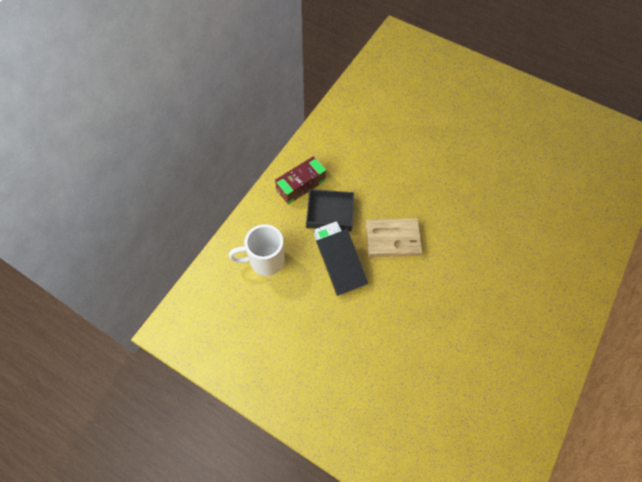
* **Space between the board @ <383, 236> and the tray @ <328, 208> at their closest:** 31 mm
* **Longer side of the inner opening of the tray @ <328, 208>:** 100 mm
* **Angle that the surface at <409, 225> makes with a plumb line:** 90°
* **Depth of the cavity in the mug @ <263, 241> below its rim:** 91 mm
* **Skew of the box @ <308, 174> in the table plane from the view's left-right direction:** 37°
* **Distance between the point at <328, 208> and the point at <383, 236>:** 148 mm
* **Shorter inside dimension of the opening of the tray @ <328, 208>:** 84 mm
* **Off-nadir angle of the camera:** 26°
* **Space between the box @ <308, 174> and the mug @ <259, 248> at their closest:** 108 mm
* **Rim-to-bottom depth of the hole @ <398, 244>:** 13 mm
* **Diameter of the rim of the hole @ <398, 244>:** 22 mm
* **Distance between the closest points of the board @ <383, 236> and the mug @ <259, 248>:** 187 mm
